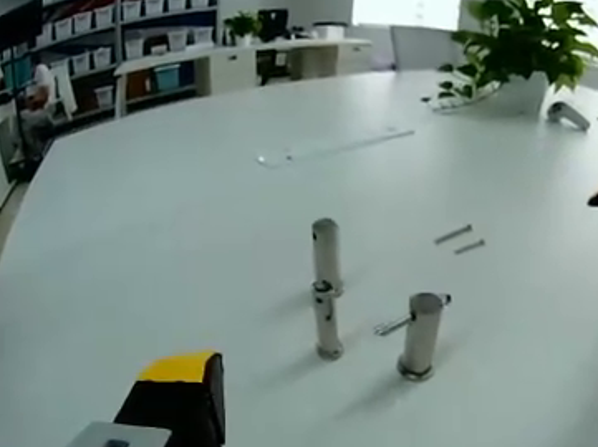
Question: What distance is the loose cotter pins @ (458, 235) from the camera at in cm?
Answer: 33.8 centimeters

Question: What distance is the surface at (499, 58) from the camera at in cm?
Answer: 70.5 centimeters

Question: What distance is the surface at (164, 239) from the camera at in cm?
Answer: 37.7 centimeters

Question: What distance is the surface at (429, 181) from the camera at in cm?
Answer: 44.6 centimeters

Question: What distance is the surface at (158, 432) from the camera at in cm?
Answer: 19.1 centimeters

